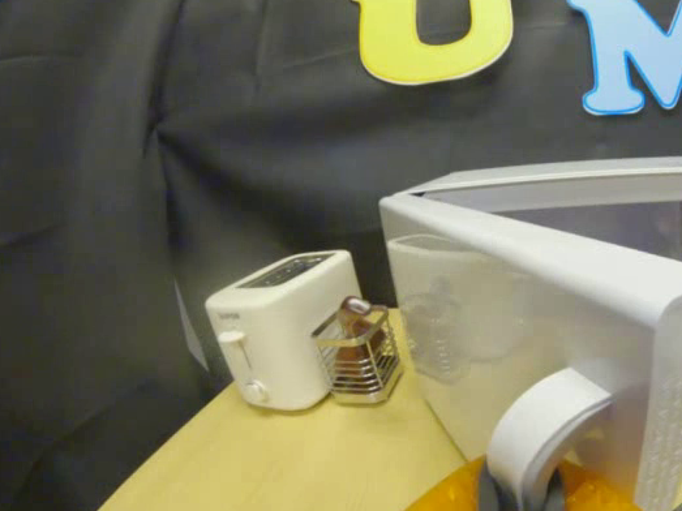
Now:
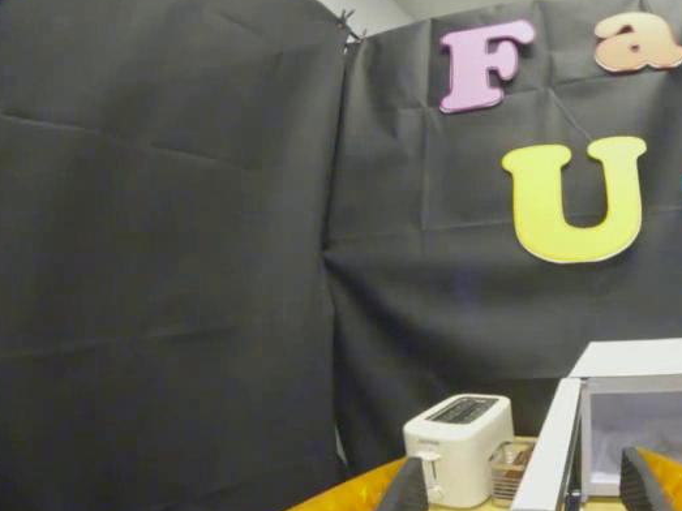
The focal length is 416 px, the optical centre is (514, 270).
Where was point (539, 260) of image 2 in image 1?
[388, 85]
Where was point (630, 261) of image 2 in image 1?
[501, 80]
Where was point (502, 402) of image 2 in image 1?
[339, 256]
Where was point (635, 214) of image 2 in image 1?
[505, 26]
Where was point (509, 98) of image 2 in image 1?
out of view
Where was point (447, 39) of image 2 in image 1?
out of view
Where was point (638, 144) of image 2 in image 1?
out of view
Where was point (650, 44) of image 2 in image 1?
out of view
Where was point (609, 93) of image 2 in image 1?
out of view
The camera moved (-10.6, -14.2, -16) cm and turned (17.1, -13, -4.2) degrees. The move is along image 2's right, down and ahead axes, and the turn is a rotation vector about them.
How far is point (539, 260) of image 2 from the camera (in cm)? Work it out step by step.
Match in image 1: (388, 85)
Lens distortion: too large to triangulate
Depth ≈ 98.1 cm
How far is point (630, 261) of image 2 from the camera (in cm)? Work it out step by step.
Match in image 1: (501, 80)
Lens distortion: too large to triangulate
Depth ≈ 93.9 cm
